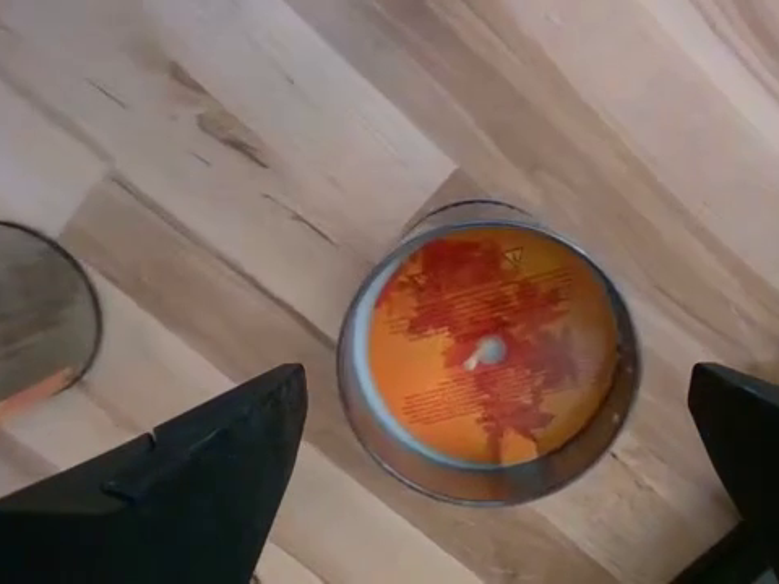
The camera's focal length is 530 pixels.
Operator: Are my fingertips within 9.2 centimetres of the orange candle jar at x=487, y=357? Answer yes or no.
Robot: Yes
